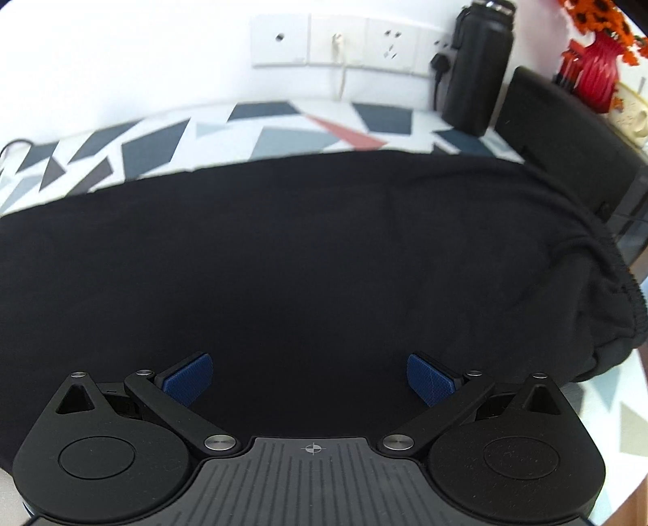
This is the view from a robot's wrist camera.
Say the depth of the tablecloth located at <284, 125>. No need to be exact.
36 centimeters.
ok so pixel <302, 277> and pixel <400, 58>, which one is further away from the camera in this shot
Pixel <400, 58>.
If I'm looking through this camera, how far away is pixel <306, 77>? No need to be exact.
39 centimeters.
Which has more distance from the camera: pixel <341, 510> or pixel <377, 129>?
Pixel <377, 129>.
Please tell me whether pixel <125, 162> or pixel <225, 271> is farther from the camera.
Pixel <125, 162>.
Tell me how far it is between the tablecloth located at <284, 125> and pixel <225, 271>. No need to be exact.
25 centimeters.
